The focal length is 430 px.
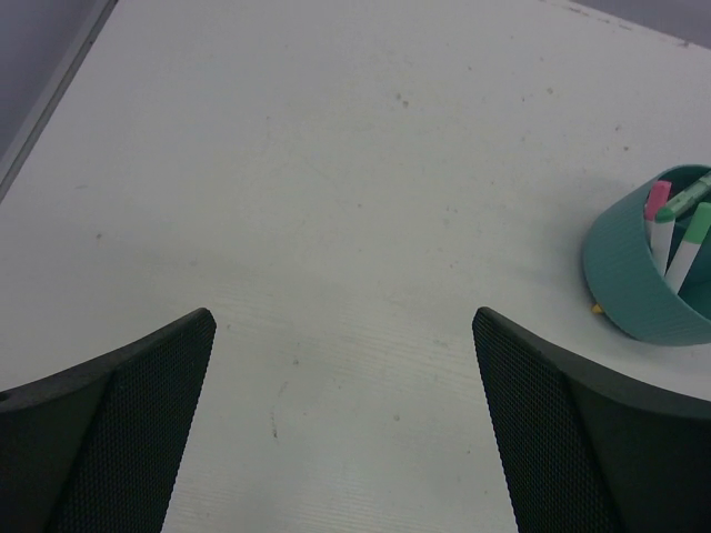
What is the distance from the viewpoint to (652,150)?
19.55 inches

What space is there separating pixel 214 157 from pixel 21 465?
363mm

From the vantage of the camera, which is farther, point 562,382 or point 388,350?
point 388,350

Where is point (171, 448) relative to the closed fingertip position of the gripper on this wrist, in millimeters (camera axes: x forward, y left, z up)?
(-30, 44, -25)

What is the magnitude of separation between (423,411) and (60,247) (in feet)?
1.055

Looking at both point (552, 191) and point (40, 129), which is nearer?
point (40, 129)

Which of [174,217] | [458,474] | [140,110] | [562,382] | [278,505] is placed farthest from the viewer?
[140,110]

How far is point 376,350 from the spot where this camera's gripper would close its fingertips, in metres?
0.220

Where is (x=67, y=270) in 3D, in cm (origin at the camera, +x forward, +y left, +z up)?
(33.9, 23.3, 0.0)

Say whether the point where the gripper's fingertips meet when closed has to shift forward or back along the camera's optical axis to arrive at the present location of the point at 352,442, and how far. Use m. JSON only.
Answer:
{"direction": "forward", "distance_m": 0.188}

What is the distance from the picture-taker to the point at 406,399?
355 mm

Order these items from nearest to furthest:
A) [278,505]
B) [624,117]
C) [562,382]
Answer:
[562,382] → [278,505] → [624,117]

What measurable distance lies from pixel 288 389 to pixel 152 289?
0.444ft

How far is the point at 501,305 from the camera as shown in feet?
1.303

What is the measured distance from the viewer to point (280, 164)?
40.3 centimetres

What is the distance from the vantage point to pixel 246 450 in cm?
32.1

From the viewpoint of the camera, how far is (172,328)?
0.127 meters

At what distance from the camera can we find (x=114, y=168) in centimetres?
37.3

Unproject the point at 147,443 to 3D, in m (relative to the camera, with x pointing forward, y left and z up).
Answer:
(0.104, 0.052, -0.042)

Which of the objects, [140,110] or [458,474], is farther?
[140,110]

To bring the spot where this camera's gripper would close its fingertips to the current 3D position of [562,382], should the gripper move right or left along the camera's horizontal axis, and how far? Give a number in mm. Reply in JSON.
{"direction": "right", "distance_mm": 49}

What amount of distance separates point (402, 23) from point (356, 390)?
1.329 ft

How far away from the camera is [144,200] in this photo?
1.208 feet

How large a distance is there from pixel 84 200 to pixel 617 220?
454 millimetres

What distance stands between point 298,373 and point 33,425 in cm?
28.3

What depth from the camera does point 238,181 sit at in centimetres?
38.9

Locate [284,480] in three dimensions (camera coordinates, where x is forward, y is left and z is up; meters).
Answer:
(0.319, 0.058, -0.156)
